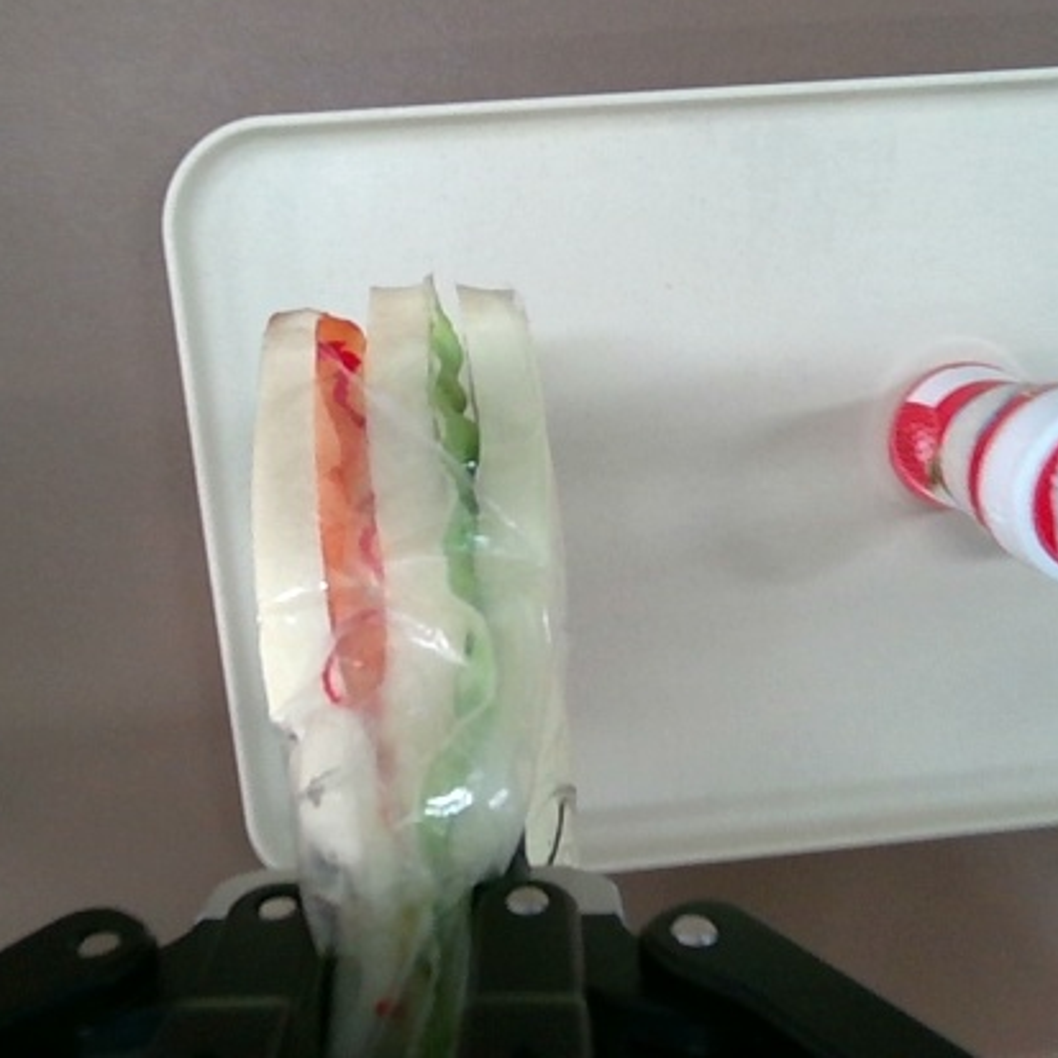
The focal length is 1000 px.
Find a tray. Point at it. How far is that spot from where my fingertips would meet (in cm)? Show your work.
Where the fingertips would meet: at (418, 776), depth ≈ 16.3 cm
Tray: at (818, 667), depth ≈ 35.1 cm
Forward = object depth - fingertip depth = 35.1 - 16.3 = 18.8 cm
Right of the fingertips ≈ 12.8 cm
Down from the fingertips ≈ 2.2 cm
Total distance = √(forward² + right² + down²) = √(18.8² + 12.8² + 2.2²) = 22.8 cm
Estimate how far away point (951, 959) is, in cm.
38.3
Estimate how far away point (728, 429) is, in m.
0.330
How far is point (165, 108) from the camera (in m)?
0.298
